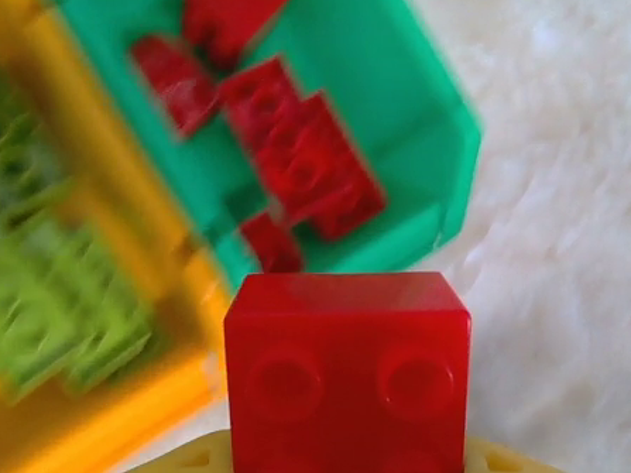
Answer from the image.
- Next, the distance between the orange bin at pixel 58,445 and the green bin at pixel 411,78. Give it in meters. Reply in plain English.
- Measured point to point, the orange bin at pixel 58,445 and the green bin at pixel 411,78 are 0.19 meters apart.
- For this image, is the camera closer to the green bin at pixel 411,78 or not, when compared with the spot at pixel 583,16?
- yes
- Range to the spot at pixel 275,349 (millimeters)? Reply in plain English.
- The spot at pixel 275,349 is at a depth of 69 millimeters.
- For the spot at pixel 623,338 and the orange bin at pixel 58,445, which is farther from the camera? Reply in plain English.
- Between the spot at pixel 623,338 and the orange bin at pixel 58,445, the one lying at greater depth is the spot at pixel 623,338.
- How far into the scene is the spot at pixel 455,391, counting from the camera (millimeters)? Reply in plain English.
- Along the camera's viewing axis, the spot at pixel 455,391 is 69 millimeters out.
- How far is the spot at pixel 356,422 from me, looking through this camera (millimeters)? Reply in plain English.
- The spot at pixel 356,422 appears at a camera distance of 70 millimeters.
